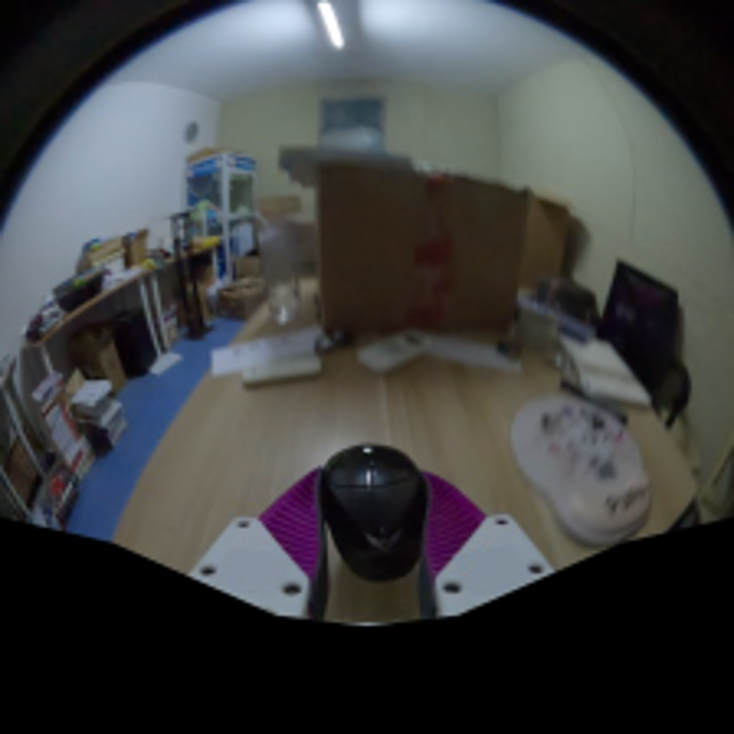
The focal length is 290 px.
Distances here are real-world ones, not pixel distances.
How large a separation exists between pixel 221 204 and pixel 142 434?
106.60 inches

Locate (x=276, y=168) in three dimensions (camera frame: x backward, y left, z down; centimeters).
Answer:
(-307.4, 123.7, -269.2)

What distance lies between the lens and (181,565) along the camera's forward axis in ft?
0.516

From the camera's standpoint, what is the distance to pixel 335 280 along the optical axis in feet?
1.620

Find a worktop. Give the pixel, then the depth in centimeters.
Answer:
(470, 417), 34.6 centimeters

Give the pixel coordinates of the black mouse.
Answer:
(371, 506)

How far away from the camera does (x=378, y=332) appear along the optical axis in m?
0.556

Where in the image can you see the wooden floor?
(345, 421)

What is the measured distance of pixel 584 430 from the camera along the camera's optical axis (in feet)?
0.999

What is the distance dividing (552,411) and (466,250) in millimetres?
327

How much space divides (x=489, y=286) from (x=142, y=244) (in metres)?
2.599

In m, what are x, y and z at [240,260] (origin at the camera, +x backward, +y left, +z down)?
(-2.851, 1.426, -1.189)

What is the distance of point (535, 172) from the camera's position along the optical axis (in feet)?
6.937

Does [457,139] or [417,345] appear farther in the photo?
[457,139]

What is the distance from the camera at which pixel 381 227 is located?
453 mm

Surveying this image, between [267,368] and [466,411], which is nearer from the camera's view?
[466,411]

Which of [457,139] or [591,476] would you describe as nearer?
[591,476]

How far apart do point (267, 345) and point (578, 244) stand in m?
2.470

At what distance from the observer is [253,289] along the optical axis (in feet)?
8.379

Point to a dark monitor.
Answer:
(640, 319)

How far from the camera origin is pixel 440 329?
57.1 centimetres
